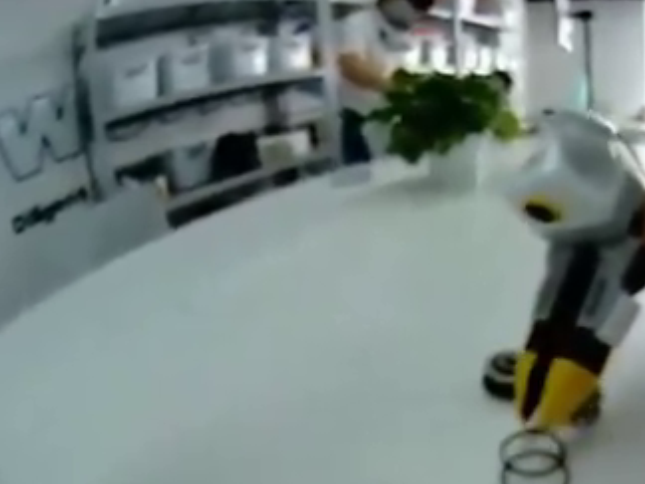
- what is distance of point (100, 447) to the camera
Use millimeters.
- 339 millimeters
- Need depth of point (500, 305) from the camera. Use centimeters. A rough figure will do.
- 42 centimeters
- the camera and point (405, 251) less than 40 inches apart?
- yes
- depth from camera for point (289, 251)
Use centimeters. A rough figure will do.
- 72 centimeters
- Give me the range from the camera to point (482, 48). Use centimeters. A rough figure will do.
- 381 centimeters
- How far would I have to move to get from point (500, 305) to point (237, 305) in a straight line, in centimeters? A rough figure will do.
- 34 centimeters
